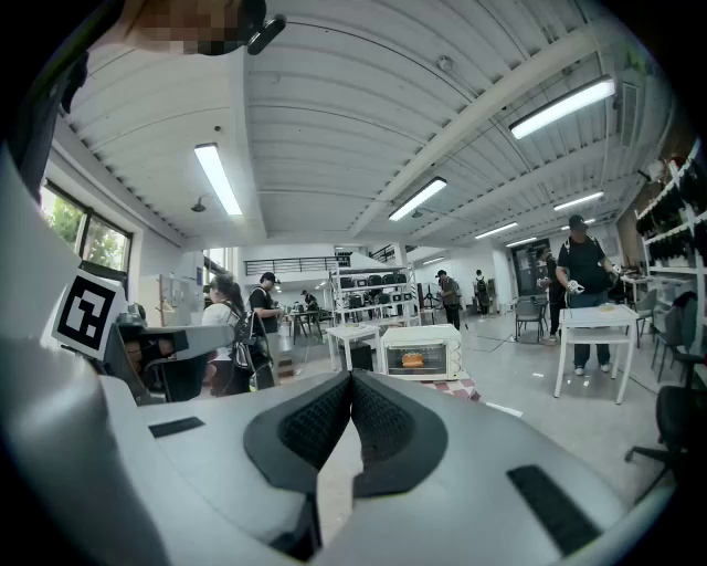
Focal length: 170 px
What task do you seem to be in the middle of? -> I seem to be working with a toaster oven that has food inside, perhaps about to open it.
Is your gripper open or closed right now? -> Closed at the tips
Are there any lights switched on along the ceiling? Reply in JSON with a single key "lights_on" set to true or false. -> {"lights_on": true}
Guess how far the point at (428, 255) is from the lens. Use m. Reply in plain English. -> The estimated depth of the point at (428, 255) from the camera is 5.12m.
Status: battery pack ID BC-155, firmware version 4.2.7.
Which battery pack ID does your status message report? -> BC-155
Estimate the distance between the camera and the toaster oven at (419, 353). Use m. Reply in plain English. -> The distance between the camera and the toaster oven at (419, 353) comes out to 0.84m.
